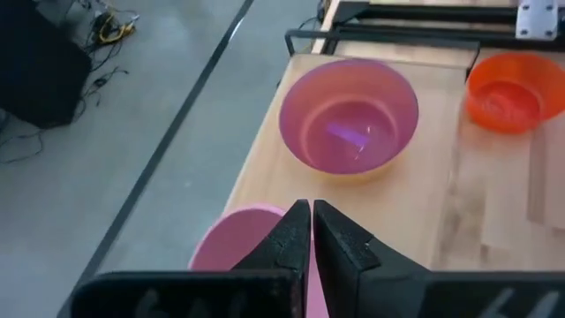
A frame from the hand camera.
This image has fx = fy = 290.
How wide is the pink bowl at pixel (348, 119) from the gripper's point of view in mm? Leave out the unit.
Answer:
118
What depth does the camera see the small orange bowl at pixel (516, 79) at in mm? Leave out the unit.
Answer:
426
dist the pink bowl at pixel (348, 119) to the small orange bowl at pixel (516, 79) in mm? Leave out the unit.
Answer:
324
